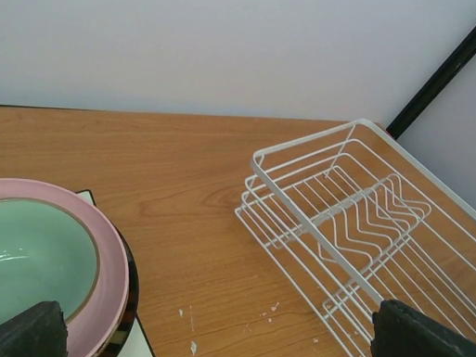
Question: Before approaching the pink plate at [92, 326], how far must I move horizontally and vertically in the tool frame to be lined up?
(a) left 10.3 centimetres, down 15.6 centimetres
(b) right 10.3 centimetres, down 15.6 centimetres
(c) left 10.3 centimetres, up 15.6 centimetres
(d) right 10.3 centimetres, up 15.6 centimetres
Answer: (a) left 10.3 centimetres, down 15.6 centimetres

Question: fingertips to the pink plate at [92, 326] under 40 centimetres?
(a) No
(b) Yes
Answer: (b) Yes

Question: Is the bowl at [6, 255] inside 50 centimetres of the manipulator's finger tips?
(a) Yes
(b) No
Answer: (a) Yes

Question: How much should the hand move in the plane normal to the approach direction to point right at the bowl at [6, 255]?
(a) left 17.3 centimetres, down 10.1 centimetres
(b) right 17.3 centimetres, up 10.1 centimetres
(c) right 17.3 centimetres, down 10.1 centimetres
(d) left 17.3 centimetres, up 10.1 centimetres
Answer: (a) left 17.3 centimetres, down 10.1 centimetres

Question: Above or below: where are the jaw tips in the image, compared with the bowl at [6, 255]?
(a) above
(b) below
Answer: (b) below

